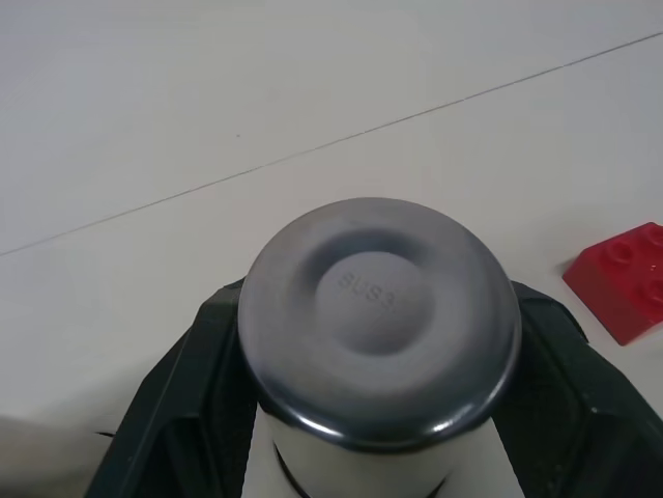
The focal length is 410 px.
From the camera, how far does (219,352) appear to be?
0.063 meters

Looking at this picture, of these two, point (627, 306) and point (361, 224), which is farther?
point (627, 306)

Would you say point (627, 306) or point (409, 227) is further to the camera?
point (627, 306)

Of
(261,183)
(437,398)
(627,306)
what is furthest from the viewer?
(261,183)

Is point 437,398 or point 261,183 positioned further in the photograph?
point 261,183

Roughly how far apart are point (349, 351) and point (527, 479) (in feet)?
0.128

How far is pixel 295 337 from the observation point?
64 mm

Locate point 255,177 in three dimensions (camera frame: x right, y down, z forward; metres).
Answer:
(-0.037, -0.036, 0.200)

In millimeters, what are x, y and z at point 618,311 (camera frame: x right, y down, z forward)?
(94, 20, 132)

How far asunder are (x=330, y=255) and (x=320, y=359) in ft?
0.060

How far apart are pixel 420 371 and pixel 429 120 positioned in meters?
0.176

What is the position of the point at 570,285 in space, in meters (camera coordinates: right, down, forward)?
(0.087, 0.013, 0.148)

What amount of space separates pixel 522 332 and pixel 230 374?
0.049 m

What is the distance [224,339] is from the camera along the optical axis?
0.216 ft

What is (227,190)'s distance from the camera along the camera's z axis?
0.198 meters

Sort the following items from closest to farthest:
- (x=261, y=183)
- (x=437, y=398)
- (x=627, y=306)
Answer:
(x=437, y=398)
(x=627, y=306)
(x=261, y=183)

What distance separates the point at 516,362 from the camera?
65 millimetres

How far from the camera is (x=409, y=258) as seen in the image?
0.071m

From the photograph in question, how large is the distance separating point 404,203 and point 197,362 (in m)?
0.046

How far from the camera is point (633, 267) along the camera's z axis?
129mm

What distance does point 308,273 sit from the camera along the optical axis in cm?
7.0

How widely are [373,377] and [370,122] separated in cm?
17.7

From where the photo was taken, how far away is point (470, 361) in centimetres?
6.2
